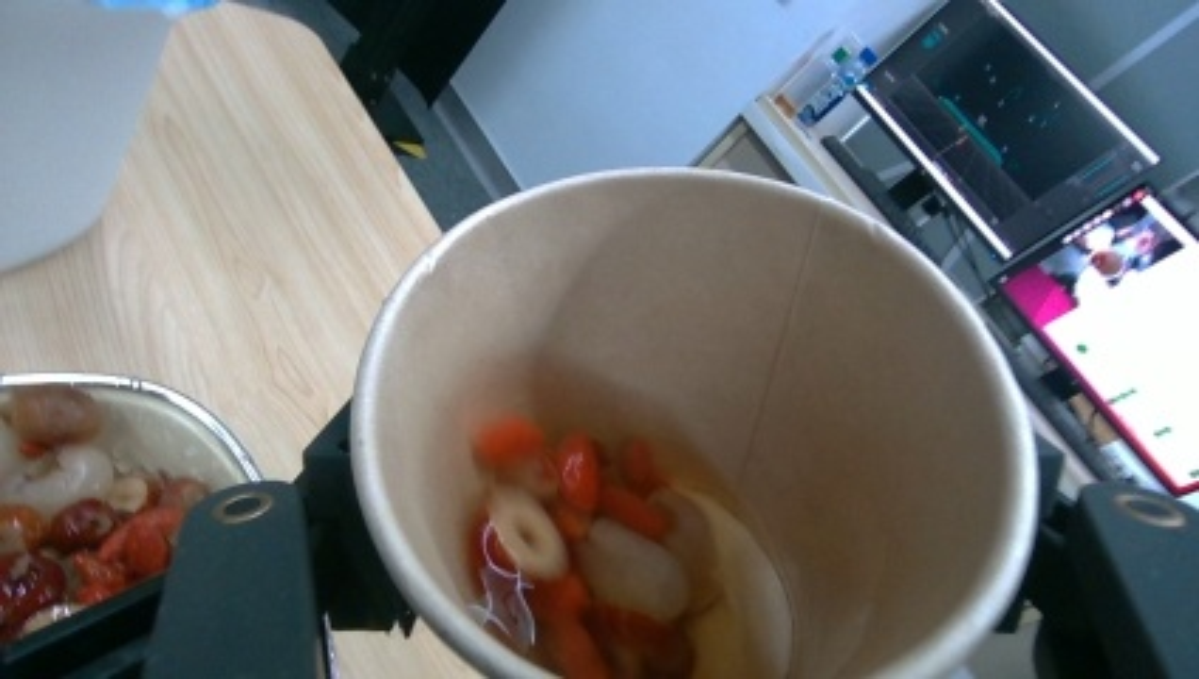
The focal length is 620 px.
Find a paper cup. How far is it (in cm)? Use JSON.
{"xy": [685, 306], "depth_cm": 11.5}
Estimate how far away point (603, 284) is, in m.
0.110
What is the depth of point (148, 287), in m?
0.342
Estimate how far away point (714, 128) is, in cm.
144.1
